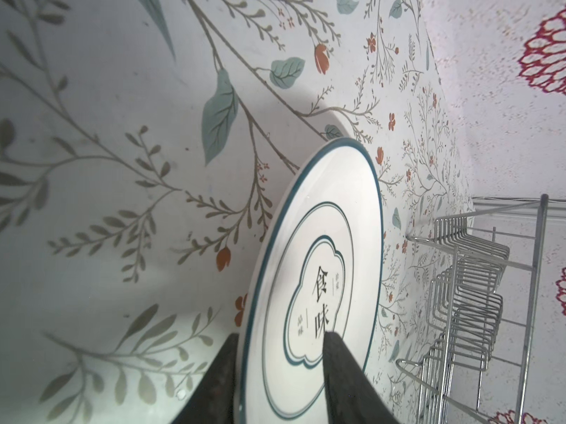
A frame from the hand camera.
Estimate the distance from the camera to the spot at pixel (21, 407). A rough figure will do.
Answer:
73 millimeters
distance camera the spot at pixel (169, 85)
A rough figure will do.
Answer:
93 millimeters
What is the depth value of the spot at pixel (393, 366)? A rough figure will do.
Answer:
303 millimeters
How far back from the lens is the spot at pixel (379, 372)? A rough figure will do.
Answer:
271 millimeters
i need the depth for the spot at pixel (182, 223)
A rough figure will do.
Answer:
102 millimeters
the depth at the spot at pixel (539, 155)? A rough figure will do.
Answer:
480 millimeters
